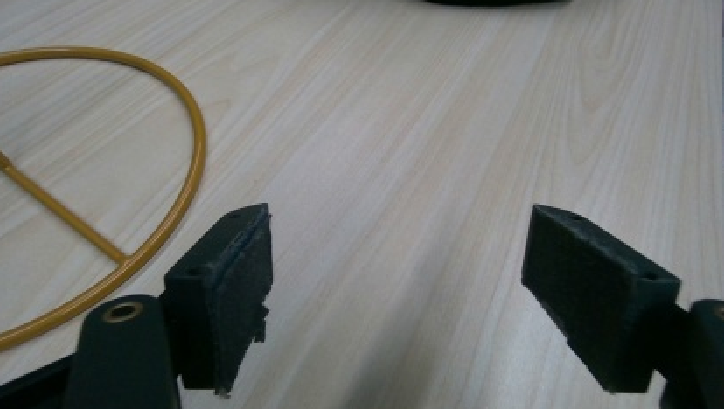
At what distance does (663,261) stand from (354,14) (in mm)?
212

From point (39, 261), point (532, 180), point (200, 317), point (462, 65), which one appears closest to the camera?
point (200, 317)

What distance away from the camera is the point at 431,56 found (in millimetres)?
221

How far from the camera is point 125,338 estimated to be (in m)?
0.058

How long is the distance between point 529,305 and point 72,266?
0.568 feet

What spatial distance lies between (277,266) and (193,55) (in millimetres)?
139

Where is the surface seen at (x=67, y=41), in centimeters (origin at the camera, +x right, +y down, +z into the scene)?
(-16.5, -9.1, 21.0)

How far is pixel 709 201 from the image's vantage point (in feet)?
0.574

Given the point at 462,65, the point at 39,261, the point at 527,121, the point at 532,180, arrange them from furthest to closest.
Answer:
the point at 462,65
the point at 527,121
the point at 532,180
the point at 39,261

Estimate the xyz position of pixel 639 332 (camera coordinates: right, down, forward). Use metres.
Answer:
(0.050, 0.023, 0.068)

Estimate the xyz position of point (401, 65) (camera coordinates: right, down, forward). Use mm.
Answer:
(22, -79, 215)

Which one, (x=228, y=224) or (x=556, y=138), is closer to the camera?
(x=228, y=224)

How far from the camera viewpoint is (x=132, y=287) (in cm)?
13.9

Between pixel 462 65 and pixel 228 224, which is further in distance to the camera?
pixel 462 65

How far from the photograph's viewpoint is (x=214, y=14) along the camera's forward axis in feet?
0.756

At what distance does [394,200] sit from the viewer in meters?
0.165

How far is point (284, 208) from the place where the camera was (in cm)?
16.0

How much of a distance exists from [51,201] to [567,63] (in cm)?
27.4

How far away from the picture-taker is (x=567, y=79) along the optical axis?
0.217 meters

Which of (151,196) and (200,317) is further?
(151,196)

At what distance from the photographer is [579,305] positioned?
0.262 ft

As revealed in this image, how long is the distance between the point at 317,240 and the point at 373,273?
0.026 metres

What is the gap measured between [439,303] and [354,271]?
0.034 m
